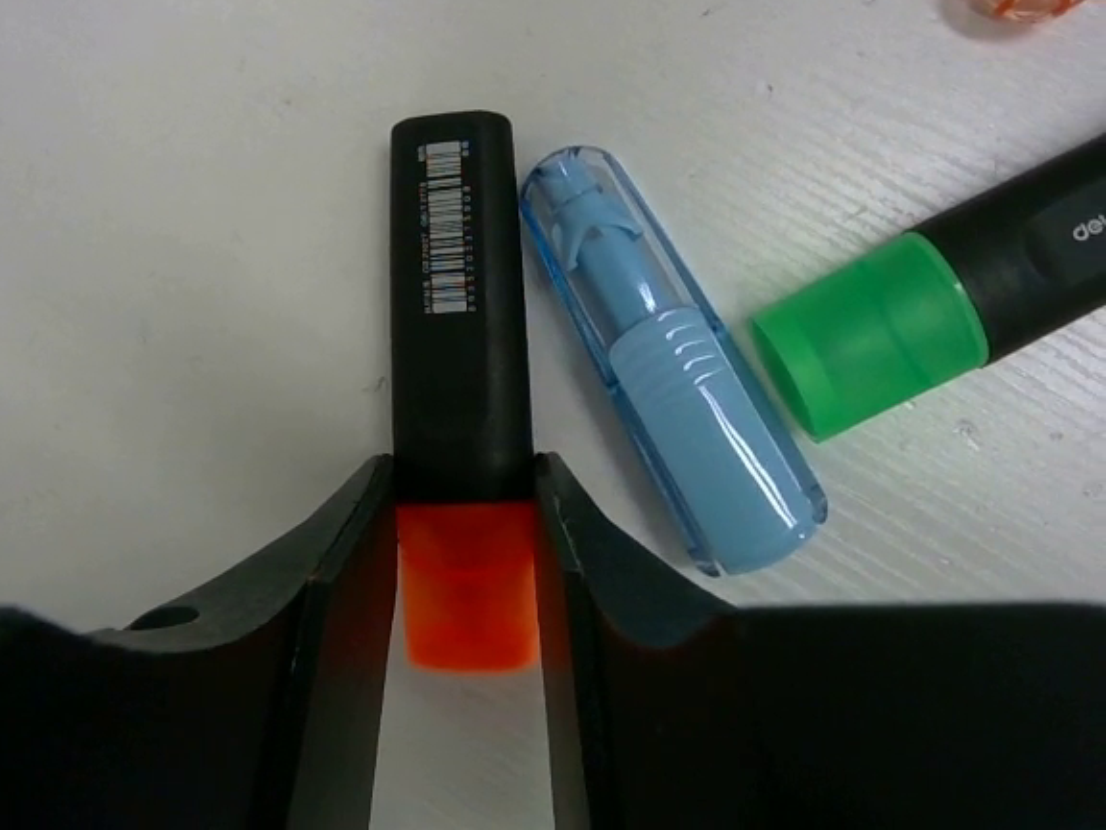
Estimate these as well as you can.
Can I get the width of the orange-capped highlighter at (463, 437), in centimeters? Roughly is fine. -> 3 cm
